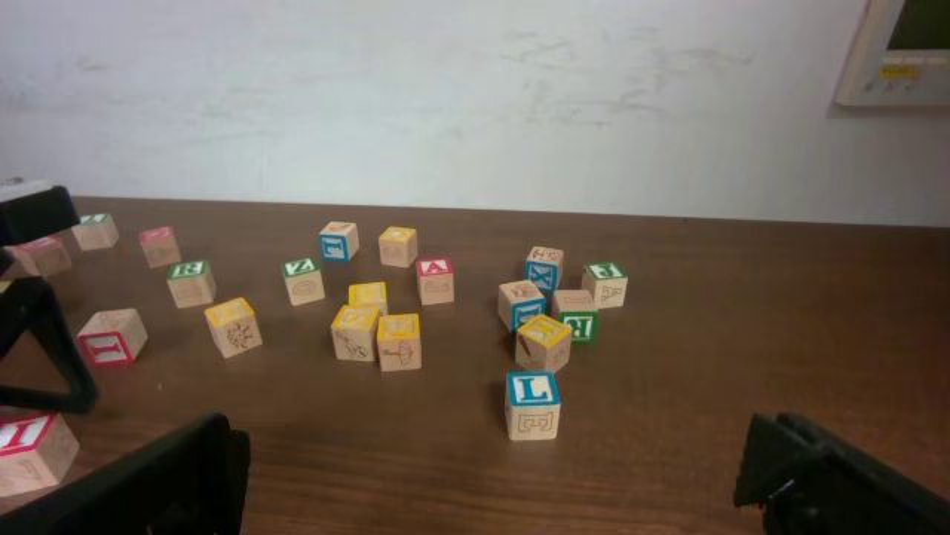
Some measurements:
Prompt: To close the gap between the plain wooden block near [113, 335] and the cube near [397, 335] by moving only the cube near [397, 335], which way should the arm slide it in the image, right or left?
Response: left

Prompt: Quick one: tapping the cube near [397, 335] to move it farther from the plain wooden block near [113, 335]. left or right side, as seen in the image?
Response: left

